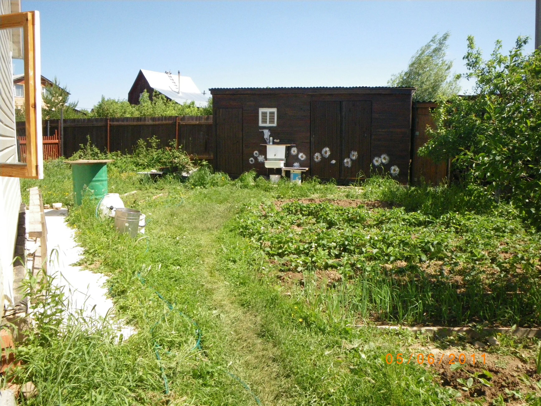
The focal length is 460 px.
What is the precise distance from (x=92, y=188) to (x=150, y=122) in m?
9.11

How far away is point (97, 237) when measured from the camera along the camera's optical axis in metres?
6.23

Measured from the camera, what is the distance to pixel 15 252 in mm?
5016

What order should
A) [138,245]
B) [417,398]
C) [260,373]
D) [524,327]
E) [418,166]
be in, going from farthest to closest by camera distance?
[418,166] > [138,245] > [524,327] > [260,373] > [417,398]

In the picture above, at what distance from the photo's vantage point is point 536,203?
470cm

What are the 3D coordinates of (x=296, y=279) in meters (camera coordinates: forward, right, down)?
(5.38, 0.31, 0.89)

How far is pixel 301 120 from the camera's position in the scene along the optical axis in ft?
48.2

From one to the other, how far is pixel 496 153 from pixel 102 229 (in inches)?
207

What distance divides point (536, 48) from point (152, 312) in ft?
21.1

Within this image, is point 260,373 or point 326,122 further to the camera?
point 326,122

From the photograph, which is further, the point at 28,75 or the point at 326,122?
the point at 326,122

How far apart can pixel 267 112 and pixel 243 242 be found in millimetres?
8949

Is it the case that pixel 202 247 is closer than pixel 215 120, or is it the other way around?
pixel 202 247

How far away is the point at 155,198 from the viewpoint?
1058 cm

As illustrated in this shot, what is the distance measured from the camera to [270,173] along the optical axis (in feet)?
49.0

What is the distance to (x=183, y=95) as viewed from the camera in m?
37.7

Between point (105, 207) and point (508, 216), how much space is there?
6945 mm

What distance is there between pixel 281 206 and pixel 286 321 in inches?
217

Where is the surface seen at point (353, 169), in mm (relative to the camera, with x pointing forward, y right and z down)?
(14445, 2593, -1063)

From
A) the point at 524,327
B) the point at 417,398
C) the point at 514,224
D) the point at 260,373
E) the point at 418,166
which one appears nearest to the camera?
the point at 417,398

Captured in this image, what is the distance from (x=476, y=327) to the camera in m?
4.12

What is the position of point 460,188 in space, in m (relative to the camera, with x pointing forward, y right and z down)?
(10.88, 4.49, -0.35)

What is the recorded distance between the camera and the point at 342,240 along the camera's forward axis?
632cm
